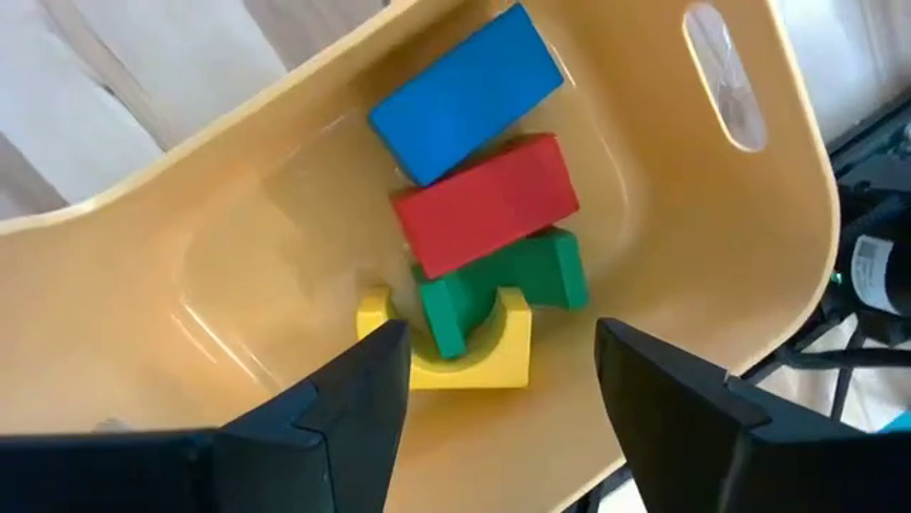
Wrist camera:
**If the gripper ignored the item closer to the image's bottom edge, which of the red block at (507, 197) or the yellow arch would it pick?**
the red block

**In top-left-origin pixel coordinates, is the y of the blue cube at (494, 76) minus the y of the yellow arch negative or positive?**
negative

